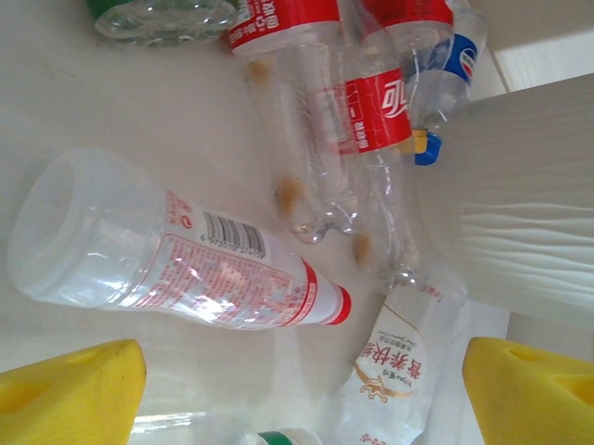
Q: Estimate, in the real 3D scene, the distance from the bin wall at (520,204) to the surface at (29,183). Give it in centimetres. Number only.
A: 31.6
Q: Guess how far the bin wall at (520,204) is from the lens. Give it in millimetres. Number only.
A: 285
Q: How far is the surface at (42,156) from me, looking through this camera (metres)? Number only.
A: 0.151
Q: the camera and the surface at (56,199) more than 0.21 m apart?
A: No
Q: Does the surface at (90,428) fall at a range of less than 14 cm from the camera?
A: Yes
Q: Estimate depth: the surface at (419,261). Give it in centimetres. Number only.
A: 27.7
